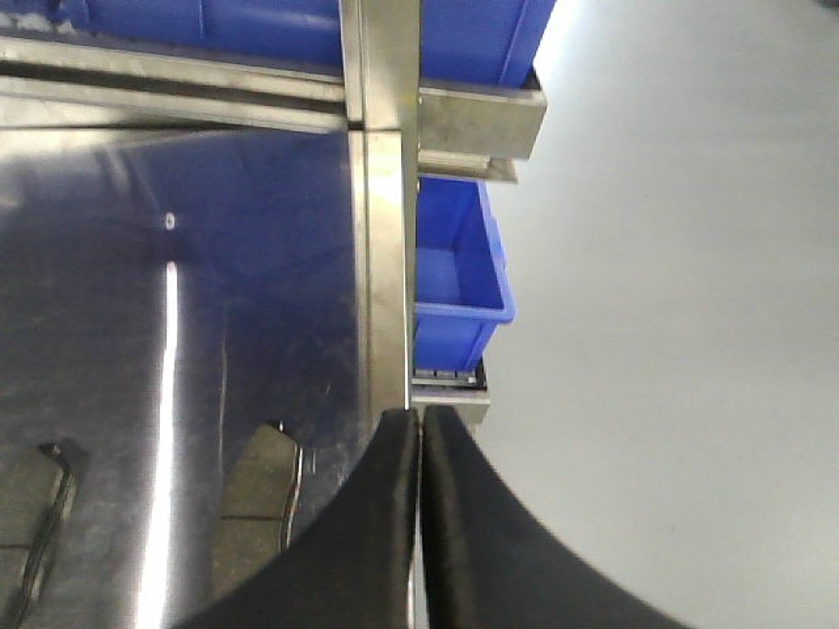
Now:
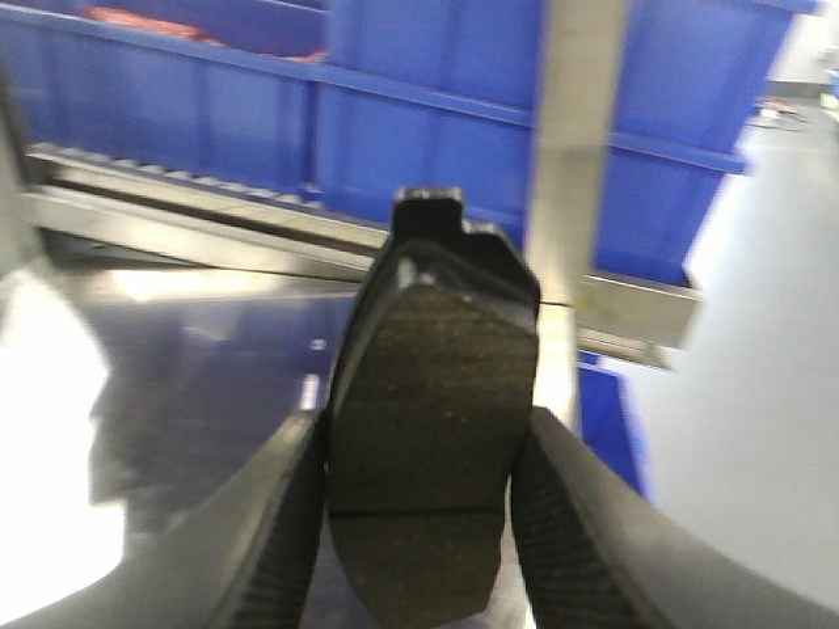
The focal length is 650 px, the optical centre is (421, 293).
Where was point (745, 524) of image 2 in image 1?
[600, 298]
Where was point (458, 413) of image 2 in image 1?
moved
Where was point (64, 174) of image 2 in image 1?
out of view
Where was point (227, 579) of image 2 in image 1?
on the gripper
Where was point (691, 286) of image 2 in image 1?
[537, 87]
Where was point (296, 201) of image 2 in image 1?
[44, 25]
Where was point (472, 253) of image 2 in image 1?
moved
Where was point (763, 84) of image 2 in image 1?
out of view
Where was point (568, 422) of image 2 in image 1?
[404, 279]
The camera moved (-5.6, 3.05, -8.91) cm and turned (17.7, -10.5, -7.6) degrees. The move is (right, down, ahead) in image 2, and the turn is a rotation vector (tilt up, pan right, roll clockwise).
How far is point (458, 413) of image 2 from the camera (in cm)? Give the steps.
Same point in image 1: it moved, so can't triangulate
Depth by eye ~ 11.2 cm
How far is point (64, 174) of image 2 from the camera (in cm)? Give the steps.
Same point in image 1: out of view, so can't triangulate
Depth by eye ~ 77.1 cm
